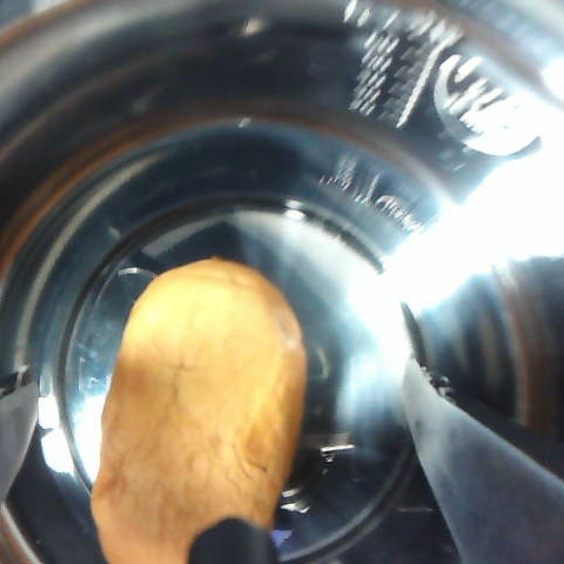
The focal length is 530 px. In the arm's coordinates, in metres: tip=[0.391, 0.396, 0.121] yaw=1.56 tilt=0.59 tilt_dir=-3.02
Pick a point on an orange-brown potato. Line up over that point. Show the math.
Orange-brown potato: pixel (205, 401)
Going straight down, the gripper lands at: (224, 382)
Gap right in the picture ~ -0.004 m
Gap up in the picture ~ -0.004 m
Picture right, in the arm's axes = (cos(yaw), sin(yaw)) = (cos(1.56), sin(1.56)) = (0.011, 1.000)
Picture up, in the arm's axes = (-sin(yaw), cos(yaw)) = (-1.000, 0.011)
Move = gap right * picture right + gap up * picture up = -0.004 * (0.011, 1.000) + (-0.004) * (-1.000, 0.011) = (0.004, -0.004) m
Goal = tip + move = (0.391, 0.396) + (0.004, -0.004) = (0.395, 0.392) m
Distance to move = sqrt(0.004**2 + (-0.004)**2) = 0.006 m
Lined up before the move (within 0.02 m)? 0.006 < 0.02, so yes
